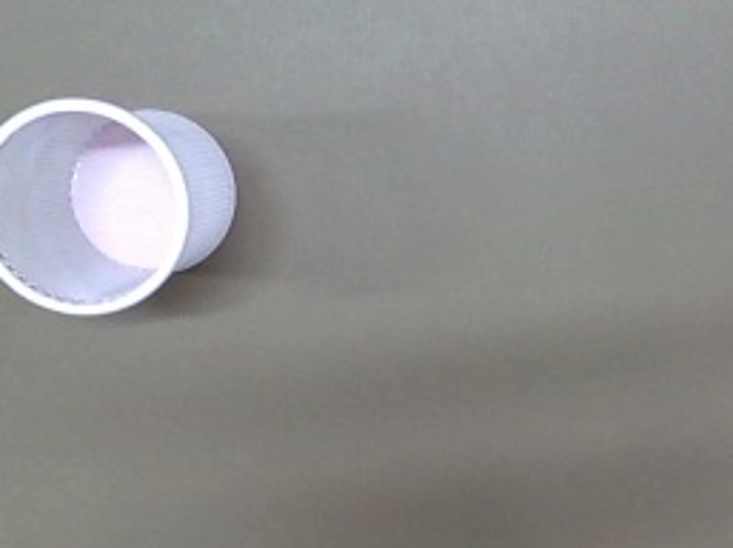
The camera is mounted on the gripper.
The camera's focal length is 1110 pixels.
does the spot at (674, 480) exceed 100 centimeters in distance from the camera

Nope

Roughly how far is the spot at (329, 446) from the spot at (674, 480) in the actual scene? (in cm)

Roughly 18.2 centimeters

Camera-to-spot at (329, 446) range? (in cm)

Roughly 58.6 centimeters

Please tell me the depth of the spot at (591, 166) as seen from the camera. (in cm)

Roughly 54.5 centimeters

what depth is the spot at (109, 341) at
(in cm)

Roughly 59.1 centimeters

